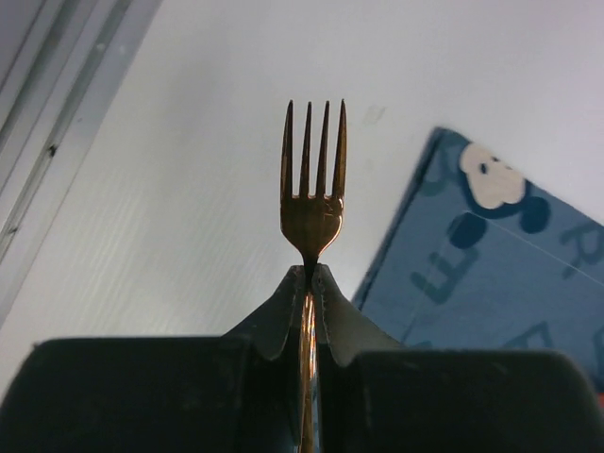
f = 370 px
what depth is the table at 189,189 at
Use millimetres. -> 253 mm
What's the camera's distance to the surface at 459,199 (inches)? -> 11.8 in
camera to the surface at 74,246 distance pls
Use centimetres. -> 24.0 cm
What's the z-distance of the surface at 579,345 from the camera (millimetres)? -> 350 mm
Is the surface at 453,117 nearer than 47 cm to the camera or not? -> yes
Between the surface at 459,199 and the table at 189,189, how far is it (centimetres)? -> 21.1 cm
